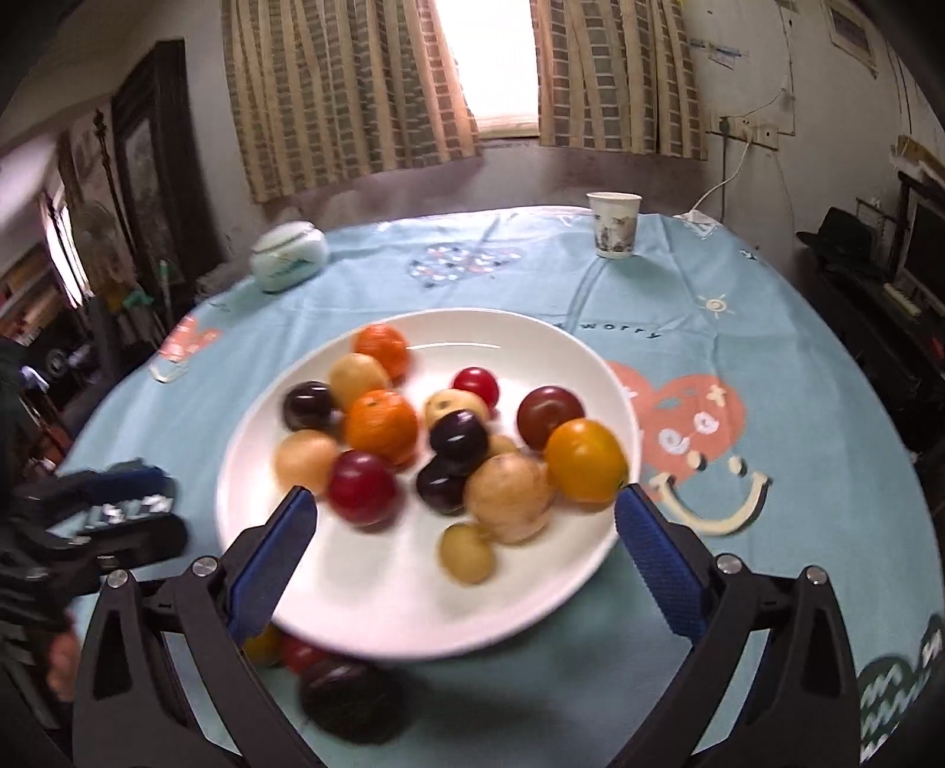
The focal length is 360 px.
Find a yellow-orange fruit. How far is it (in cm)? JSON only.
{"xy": [584, 459], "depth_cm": 15.3}
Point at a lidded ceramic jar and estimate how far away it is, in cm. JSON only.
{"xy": [289, 255], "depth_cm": 48.2}
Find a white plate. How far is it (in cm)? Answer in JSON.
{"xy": [413, 614], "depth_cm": 14.4}
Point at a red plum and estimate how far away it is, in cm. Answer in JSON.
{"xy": [360, 488], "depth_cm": 16.8}
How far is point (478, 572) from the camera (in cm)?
14.6
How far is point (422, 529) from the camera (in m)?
0.182
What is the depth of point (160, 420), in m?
0.299
